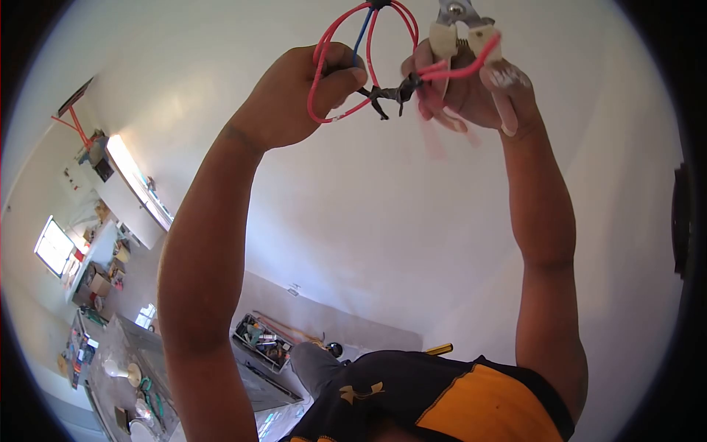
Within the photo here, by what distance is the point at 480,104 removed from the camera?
17.0 cm

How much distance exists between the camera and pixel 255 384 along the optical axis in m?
1.316

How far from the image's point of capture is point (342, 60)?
16.0 cm

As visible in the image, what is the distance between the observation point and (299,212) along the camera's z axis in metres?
1.243

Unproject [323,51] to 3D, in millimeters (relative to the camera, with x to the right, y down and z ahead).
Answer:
(-15, -121, 129)

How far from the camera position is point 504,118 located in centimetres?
14.3

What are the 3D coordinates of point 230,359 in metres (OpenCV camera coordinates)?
(-0.119, 0.146, 0.184)

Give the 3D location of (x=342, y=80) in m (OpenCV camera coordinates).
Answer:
(-0.001, -0.112, 0.156)

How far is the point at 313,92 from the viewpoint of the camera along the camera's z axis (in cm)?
13.9

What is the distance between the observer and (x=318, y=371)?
545mm

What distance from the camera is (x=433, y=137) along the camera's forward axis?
610mm

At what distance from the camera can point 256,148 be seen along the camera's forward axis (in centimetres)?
16.0
